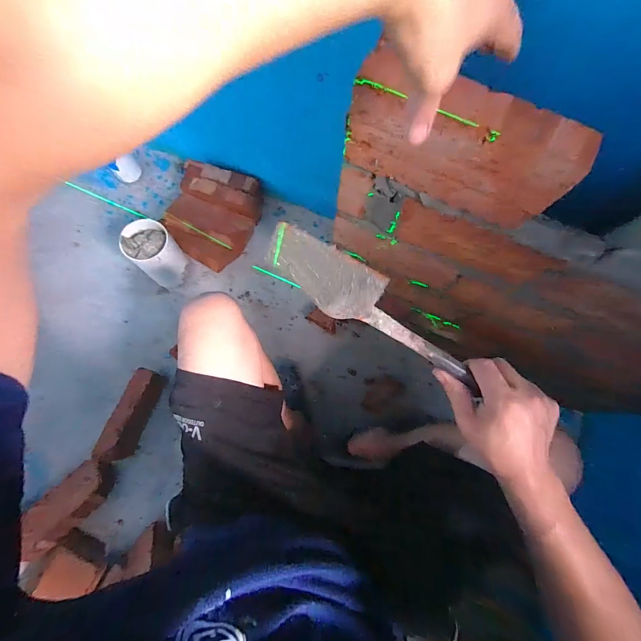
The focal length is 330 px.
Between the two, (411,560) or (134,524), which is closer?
(411,560)

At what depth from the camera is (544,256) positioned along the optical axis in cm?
40.7

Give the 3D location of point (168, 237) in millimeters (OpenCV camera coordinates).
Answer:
(-376, -205, 814)

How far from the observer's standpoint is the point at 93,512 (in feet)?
2.534

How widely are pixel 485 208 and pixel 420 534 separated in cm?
51.1

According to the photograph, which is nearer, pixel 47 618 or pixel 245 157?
pixel 47 618

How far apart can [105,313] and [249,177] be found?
566 mm

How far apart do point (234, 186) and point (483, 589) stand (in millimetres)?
1016

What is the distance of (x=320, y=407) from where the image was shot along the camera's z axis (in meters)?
0.888

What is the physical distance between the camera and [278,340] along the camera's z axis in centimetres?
92.0

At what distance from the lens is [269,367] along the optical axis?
64.1 centimetres

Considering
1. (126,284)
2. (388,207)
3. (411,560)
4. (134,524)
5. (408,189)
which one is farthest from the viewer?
(126,284)

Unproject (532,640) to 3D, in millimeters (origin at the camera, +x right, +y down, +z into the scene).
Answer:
(274, 413, 424)

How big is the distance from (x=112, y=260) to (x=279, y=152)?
0.630 metres

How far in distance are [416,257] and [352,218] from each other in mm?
124

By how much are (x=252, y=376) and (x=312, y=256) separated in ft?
1.017

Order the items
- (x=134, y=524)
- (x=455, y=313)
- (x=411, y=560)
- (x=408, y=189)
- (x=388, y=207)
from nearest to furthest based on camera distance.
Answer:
1. (x=408, y=189)
2. (x=388, y=207)
3. (x=411, y=560)
4. (x=455, y=313)
5. (x=134, y=524)

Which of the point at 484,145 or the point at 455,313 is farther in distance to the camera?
the point at 455,313

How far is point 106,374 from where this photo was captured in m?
0.932

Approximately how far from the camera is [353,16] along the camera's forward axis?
0.175m

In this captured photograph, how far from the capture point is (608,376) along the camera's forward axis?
1.910 feet

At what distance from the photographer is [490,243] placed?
43.9 centimetres

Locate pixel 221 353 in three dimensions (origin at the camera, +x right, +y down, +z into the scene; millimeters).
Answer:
(-161, 53, 535)
